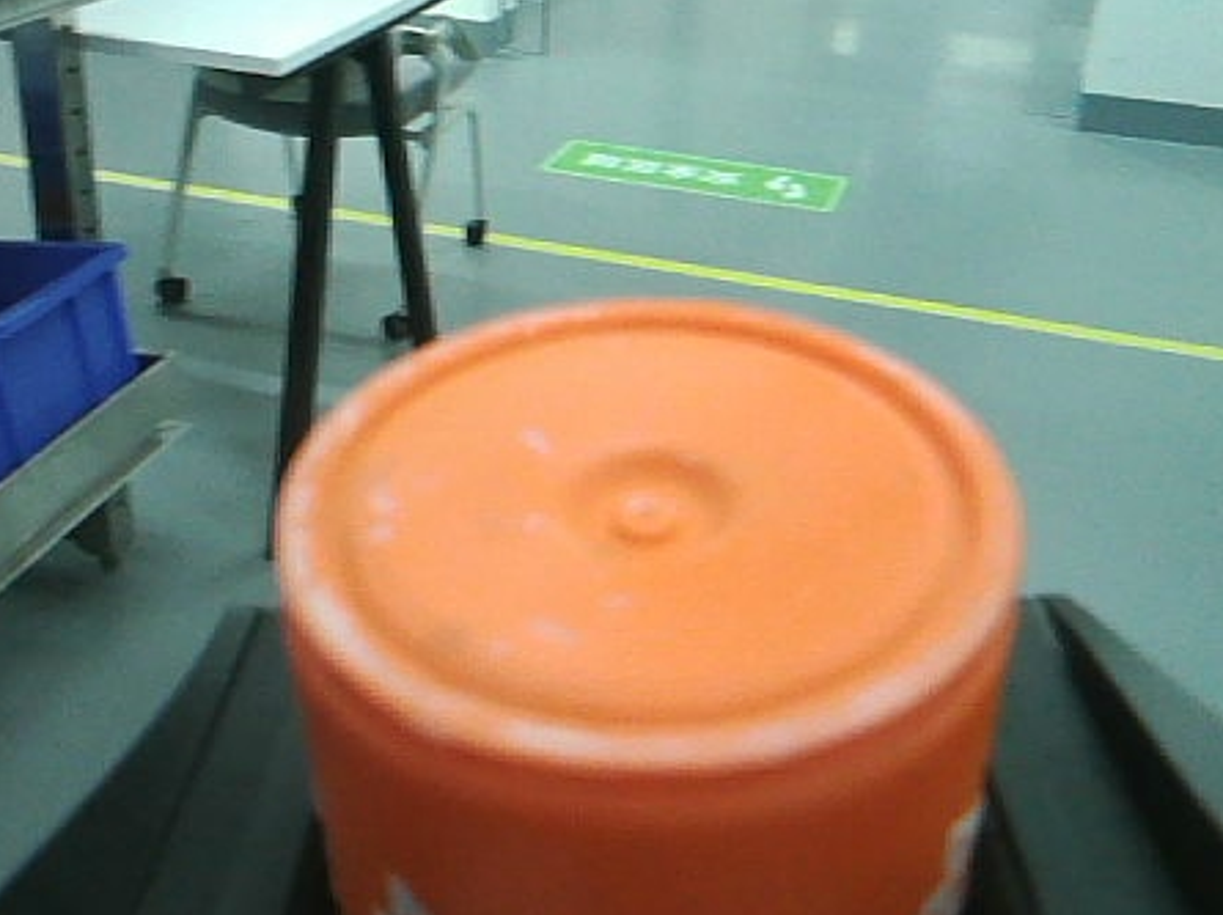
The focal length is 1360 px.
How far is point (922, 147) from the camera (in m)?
3.406
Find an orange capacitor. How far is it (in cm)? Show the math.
Pixel: (647, 559)
Edges: (292, 662), (1007, 662)
Span in pixels = 1007 − 292 = 715 px
True span ≈ 4.0 cm
Depth = focal length × true span / span in pixels = 1360 × 4.0 / 715 = 7.6 cm
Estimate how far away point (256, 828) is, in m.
0.083
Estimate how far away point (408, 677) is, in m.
0.072
